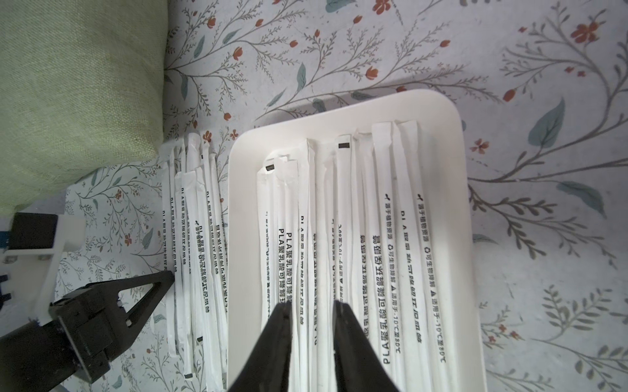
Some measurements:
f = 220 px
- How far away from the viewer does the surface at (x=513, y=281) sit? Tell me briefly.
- It's 5.8 inches away.
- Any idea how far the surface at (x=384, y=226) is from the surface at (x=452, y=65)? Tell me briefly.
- My estimate is 5.1 inches.
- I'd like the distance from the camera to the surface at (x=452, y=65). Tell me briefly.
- I'd estimate 6.8 inches.
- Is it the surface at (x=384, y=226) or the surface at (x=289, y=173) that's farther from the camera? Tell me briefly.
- The surface at (x=289, y=173) is the more distant one.
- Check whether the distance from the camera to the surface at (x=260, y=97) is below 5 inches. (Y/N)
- N
